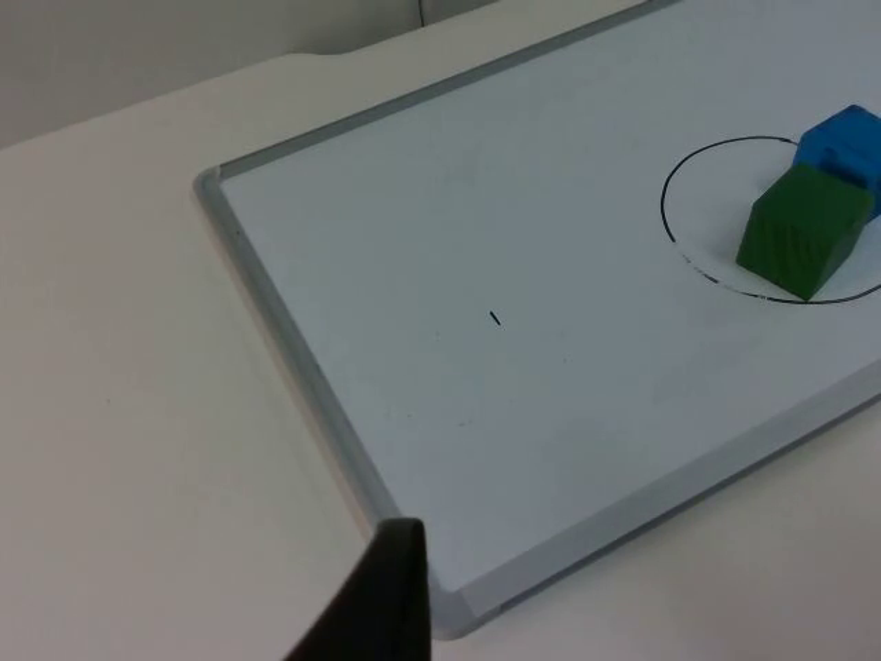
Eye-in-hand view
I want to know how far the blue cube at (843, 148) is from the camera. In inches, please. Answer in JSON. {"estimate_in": 19.6}
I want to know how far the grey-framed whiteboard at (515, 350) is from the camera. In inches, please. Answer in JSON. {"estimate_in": 19.2}
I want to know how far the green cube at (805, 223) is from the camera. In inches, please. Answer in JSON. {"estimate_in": 18.3}
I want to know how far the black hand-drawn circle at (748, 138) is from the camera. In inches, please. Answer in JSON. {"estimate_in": 23.3}
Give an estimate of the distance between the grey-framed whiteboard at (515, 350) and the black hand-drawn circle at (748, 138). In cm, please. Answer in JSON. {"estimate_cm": 24.8}
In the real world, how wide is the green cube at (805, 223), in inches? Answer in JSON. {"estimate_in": 2.5}
